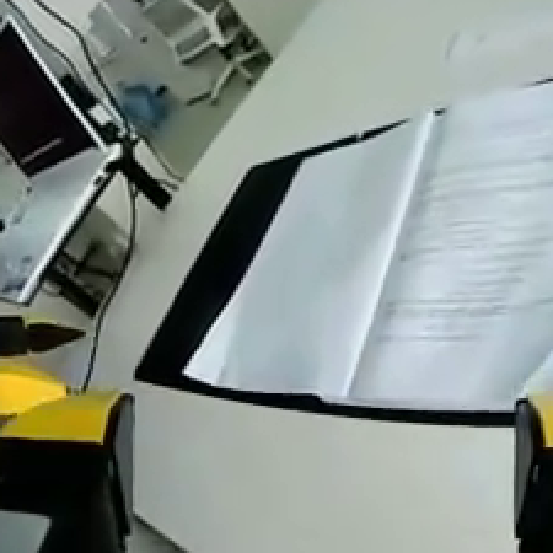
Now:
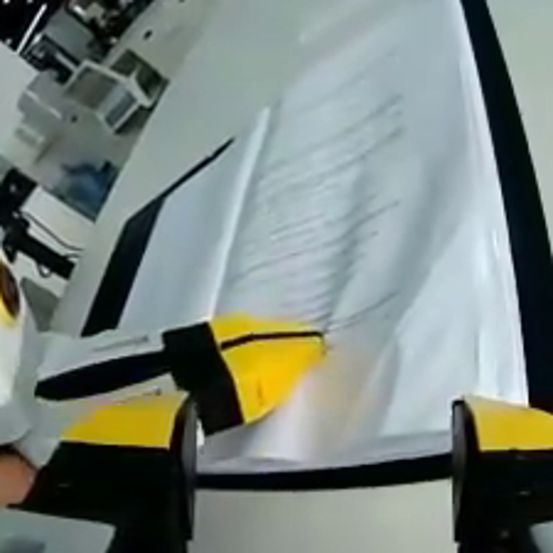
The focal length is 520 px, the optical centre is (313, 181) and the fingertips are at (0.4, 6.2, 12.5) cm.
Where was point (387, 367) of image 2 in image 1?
out of view
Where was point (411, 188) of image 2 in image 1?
out of view
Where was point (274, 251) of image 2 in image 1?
[448, 240]
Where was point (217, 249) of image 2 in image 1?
[387, 225]
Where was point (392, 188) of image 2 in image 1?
out of view
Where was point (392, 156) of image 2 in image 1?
out of view
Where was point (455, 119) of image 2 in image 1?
out of view
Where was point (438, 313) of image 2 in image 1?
out of view
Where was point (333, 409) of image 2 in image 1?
[511, 369]
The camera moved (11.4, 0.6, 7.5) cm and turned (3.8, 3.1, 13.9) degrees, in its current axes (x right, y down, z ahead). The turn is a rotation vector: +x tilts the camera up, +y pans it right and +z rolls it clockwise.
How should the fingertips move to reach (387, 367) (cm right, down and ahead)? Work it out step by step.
Match in image 1: out of view, so can't triangulate
Depth ≈ 18.6 cm
Right of the camera ≈ 2.8 cm
Down from the camera ≈ 7.0 cm
Offset = (right, down, depth) - fingertips = (2.8, 7.0, 18.6) - (0.4, 6.2, 12.5) = (2.4, 0.8, 6.1) cm
Between the fingers? no
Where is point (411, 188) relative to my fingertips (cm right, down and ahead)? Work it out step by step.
Match in image 1: out of view, so can't triangulate
Depth ≈ 24.3 cm
Right of the camera = (x - centre x) · depth / focal length = (411 - 313) · 24.3 / 520 = 4.6 cm
Down from the camera = (y - centre y) · depth / focal length = (188 - 181) · 24.3 / 520 = 0.3 cm
Offset = (right, down, depth) - fingertips = (4.6, 0.3, 24.3) - (0.4, 6.2, 12.5) = (4.2, -5.9, 11.8) cm
Between the fingers? no
